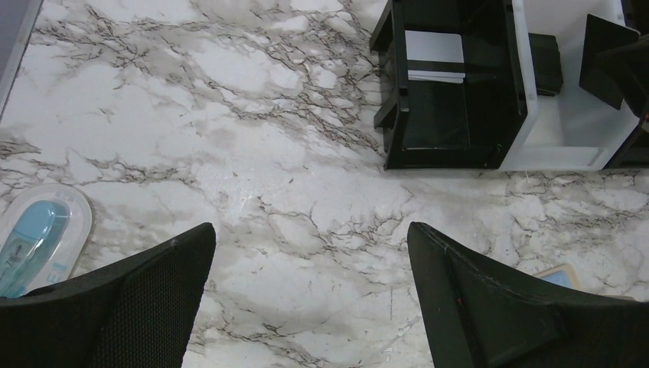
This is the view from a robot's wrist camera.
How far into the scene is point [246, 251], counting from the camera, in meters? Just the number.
0.316
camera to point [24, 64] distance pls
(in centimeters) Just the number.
31.5
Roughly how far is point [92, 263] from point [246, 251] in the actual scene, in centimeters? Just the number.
13.6
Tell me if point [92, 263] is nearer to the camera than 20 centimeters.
no
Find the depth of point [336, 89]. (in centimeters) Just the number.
35.6
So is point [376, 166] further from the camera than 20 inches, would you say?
no
